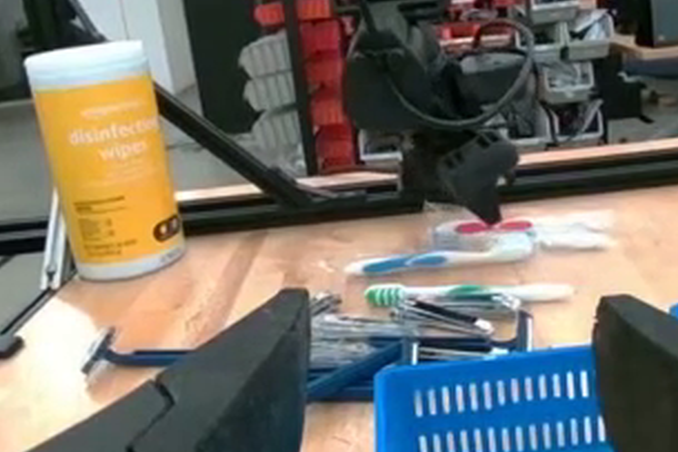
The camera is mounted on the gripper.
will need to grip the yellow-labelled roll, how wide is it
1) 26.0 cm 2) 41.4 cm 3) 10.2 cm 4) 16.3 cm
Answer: 3
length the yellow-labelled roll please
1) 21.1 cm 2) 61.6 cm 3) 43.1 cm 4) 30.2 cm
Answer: 1
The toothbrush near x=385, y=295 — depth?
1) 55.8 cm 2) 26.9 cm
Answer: 1
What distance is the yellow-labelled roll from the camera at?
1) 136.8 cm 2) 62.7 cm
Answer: 2
